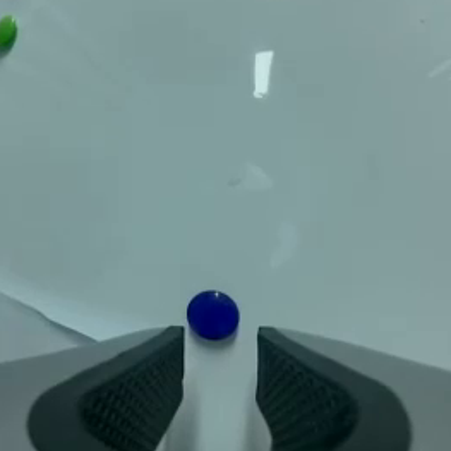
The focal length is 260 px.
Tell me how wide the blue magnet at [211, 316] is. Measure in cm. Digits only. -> 2.9
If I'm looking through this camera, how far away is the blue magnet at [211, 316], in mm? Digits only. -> 136
